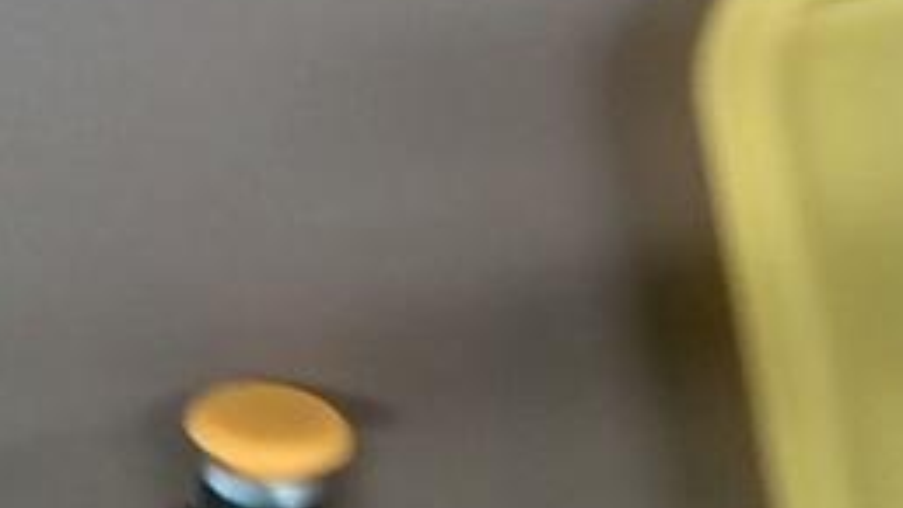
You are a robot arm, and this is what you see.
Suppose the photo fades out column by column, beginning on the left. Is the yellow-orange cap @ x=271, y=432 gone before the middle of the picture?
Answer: yes
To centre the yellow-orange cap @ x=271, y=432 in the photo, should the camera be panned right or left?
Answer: left
